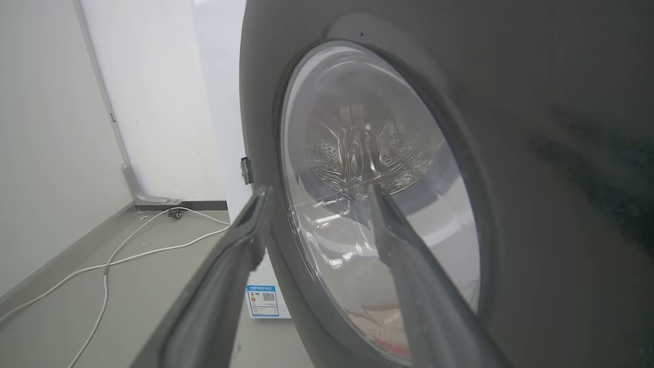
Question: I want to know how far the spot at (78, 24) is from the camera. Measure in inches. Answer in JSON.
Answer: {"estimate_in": 33.8}

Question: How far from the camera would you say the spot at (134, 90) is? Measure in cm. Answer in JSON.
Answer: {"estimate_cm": 98.8}

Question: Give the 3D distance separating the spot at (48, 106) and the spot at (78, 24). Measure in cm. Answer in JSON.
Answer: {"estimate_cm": 34.1}

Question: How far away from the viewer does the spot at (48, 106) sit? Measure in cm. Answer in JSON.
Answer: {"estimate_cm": 77.0}

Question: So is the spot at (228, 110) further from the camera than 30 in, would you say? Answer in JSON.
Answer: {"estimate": false}

